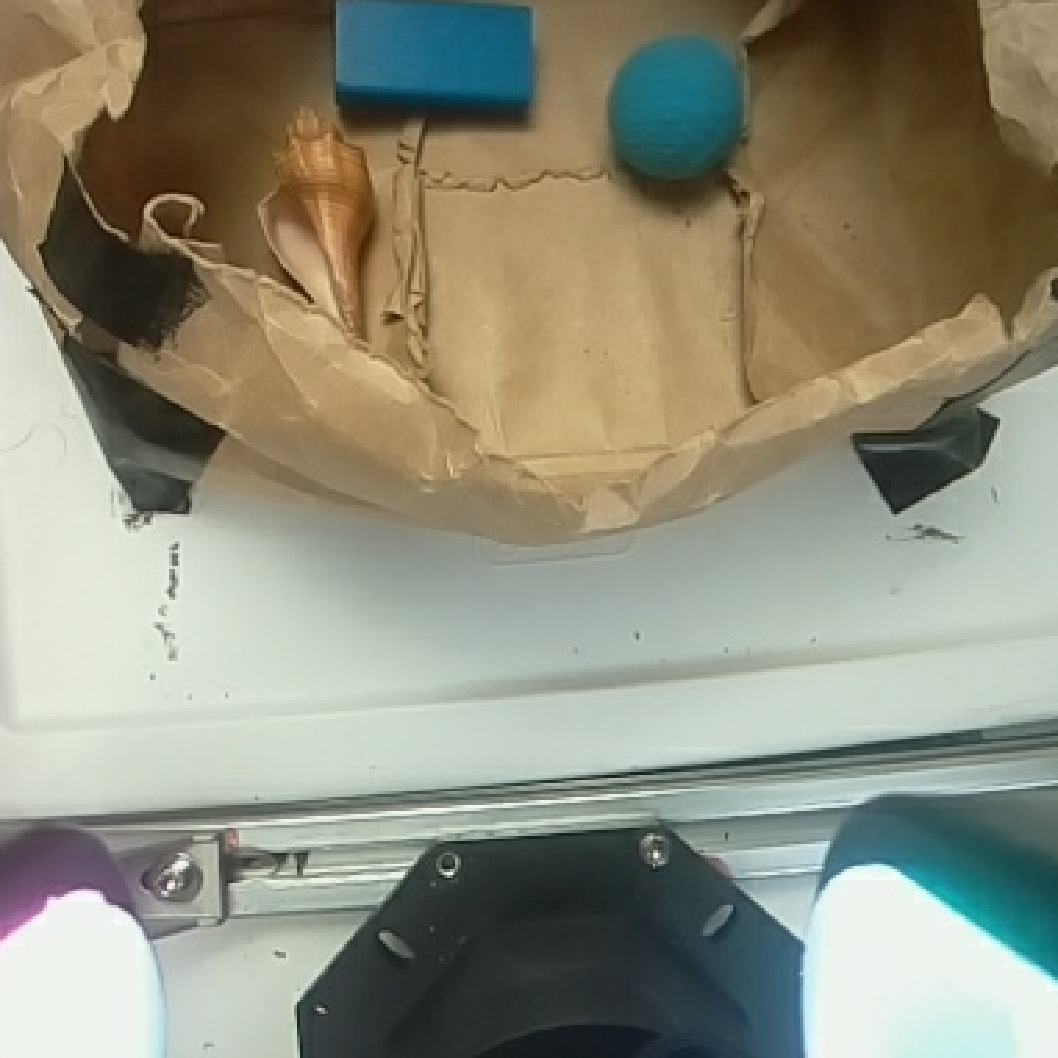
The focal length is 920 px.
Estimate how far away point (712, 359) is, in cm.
28.8
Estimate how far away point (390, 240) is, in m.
0.29
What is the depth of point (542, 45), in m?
0.29
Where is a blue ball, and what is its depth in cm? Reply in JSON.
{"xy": [678, 90], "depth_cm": 25.9}
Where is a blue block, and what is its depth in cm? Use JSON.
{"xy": [409, 54], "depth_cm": 27.8}
